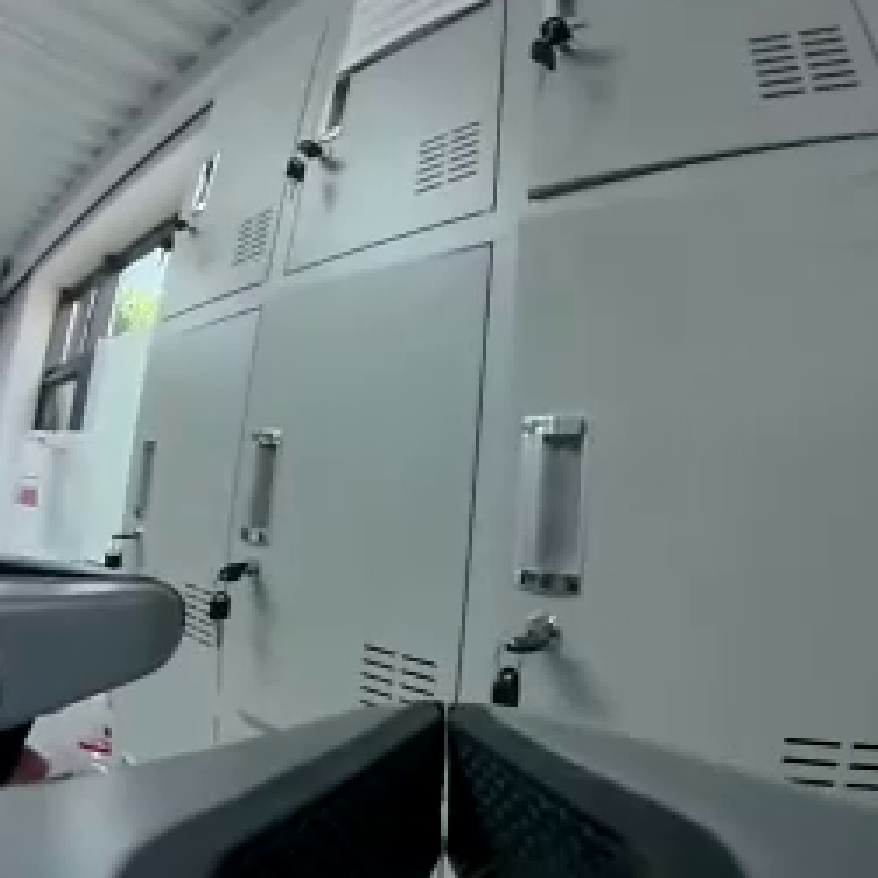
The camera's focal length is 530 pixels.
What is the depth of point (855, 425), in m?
0.238
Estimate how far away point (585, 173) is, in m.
0.354
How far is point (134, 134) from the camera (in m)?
2.071
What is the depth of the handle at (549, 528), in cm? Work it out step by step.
Physical size ≈ 10.8 cm
Opposite edges: (548, 592), (553, 418)
Apparent size = √((553 - 548)² + (592 - 418)²) = 174 px
Depth = focal length · physical size / apparent size = 530 · 10.8 / 174 = 32.9 cm
